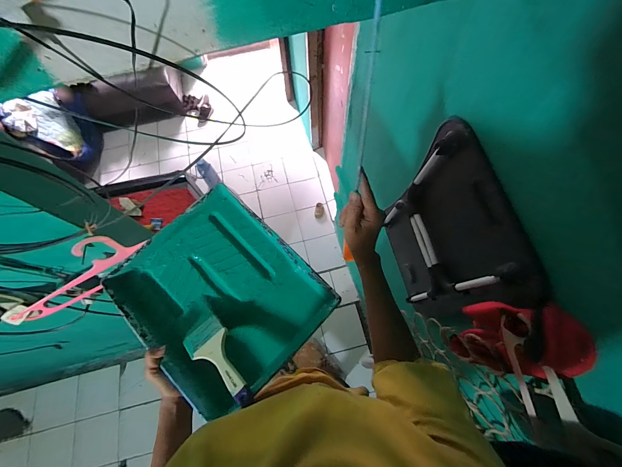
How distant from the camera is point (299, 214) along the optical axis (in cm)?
254.0

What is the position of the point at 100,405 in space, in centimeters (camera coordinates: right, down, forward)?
(-155.2, 126.8, 205.5)

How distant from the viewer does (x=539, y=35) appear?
14.73 inches

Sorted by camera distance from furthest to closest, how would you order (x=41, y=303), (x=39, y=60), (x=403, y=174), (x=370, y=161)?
(x=370, y=161)
(x=403, y=174)
(x=41, y=303)
(x=39, y=60)

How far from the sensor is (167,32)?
29.9 cm

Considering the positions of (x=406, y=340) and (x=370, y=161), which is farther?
(x=370, y=161)

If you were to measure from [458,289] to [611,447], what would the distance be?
317 millimetres

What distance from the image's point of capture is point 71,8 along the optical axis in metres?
0.263

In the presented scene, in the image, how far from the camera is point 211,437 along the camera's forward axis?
0.309 metres

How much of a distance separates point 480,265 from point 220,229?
1.800ft

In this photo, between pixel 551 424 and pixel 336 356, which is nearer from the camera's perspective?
pixel 551 424

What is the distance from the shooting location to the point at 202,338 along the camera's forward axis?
0.493m

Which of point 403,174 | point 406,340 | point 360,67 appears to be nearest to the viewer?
point 406,340

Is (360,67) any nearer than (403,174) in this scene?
No

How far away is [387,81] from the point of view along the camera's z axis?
2.825 feet

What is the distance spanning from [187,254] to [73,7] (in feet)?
1.293

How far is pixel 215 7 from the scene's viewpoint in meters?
0.289

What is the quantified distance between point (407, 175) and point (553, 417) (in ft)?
2.113

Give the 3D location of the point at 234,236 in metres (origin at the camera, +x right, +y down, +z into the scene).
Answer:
(-0.158, 0.006, 0.577)

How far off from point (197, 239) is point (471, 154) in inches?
22.63

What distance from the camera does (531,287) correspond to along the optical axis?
1.508ft

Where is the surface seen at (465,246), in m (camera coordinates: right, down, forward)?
(0.345, 0.029, 0.622)

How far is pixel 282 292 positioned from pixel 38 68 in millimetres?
451
